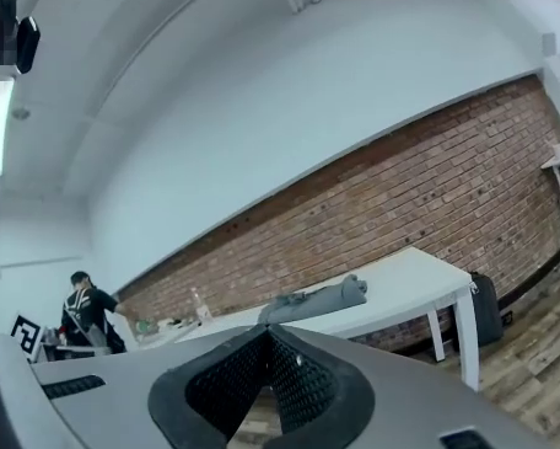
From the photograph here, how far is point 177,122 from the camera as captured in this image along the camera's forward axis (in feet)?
4.699

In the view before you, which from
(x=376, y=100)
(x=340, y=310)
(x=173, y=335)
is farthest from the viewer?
(x=173, y=335)

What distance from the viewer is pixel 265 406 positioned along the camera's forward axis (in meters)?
1.023

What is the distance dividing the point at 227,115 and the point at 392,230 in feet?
4.583

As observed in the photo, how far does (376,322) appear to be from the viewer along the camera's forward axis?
0.491 m

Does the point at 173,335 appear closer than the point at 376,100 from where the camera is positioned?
No

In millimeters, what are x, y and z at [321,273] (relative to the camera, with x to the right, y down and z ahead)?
(276, 324, 1192)

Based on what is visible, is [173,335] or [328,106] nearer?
[328,106]

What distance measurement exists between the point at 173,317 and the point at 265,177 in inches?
67.46

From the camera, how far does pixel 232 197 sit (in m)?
1.247

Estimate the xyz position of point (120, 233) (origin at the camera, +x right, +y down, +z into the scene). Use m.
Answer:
(-1.856, 0.075, 1.736)

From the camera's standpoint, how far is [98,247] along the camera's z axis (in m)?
1.985

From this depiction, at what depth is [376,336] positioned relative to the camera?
1069 millimetres

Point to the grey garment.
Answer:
(315, 297)

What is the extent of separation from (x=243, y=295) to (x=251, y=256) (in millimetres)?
330

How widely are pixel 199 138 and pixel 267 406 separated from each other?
2156 millimetres

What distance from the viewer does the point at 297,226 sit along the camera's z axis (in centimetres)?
124.8

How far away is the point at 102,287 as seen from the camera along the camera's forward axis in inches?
78.53
